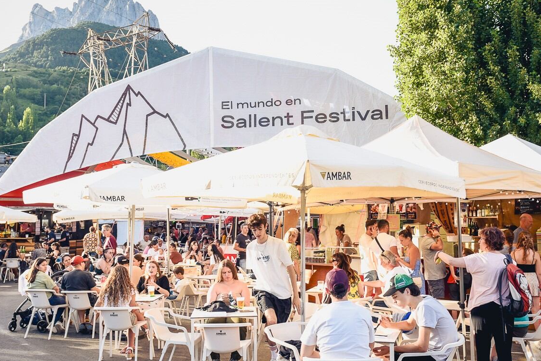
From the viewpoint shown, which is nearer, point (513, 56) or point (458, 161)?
point (458, 161)

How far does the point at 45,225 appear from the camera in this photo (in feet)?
117

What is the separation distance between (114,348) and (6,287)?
11.4m

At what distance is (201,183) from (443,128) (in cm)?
1103

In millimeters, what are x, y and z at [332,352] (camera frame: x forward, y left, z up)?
(4332, -482, -1339)

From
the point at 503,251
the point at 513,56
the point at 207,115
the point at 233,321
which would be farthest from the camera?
the point at 513,56

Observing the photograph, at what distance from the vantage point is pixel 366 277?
8.12 metres

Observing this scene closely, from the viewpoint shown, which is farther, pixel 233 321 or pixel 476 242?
pixel 476 242

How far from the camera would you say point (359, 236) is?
14.6m

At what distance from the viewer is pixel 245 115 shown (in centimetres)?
1189

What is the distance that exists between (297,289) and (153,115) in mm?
6700

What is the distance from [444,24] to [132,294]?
36.9 feet

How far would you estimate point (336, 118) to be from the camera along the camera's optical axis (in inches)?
462

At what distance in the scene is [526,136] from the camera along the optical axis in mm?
14835

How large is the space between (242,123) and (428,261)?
4902 millimetres

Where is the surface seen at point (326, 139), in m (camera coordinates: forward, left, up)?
(6.59, -0.66, 0.48)

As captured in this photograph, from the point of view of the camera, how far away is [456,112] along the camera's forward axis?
15176 mm

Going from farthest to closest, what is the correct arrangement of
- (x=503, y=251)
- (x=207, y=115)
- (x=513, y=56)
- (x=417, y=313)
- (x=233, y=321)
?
1. (x=513, y=56)
2. (x=207, y=115)
3. (x=503, y=251)
4. (x=233, y=321)
5. (x=417, y=313)

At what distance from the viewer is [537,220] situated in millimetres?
13456

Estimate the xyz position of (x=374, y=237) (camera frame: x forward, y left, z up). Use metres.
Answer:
(8.30, -1.54, -0.85)

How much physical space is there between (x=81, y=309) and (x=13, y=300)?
5614mm

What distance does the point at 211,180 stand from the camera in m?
6.05

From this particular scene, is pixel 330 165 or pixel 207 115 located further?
pixel 207 115
